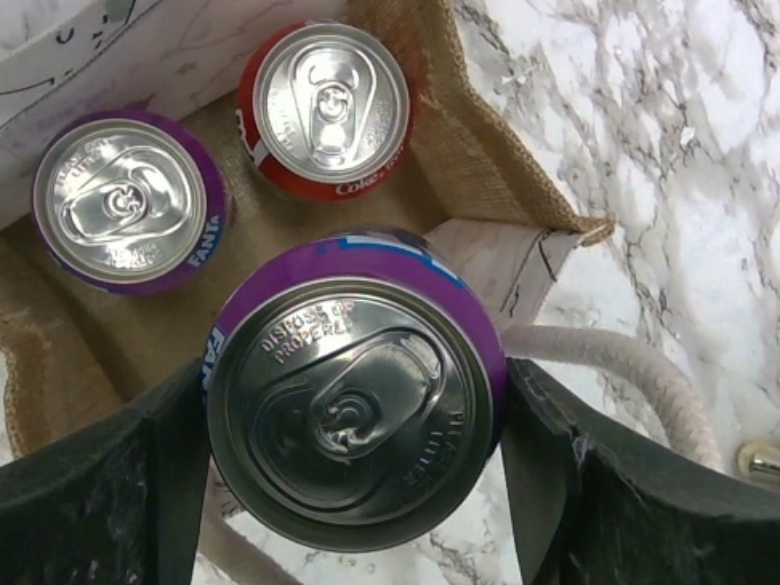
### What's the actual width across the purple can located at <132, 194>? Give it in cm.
6.1 centimeters

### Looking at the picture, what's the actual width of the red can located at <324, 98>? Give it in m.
0.059 meters

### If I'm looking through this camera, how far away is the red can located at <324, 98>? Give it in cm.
21.6 centimeters

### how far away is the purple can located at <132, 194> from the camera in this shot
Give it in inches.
8.2 inches

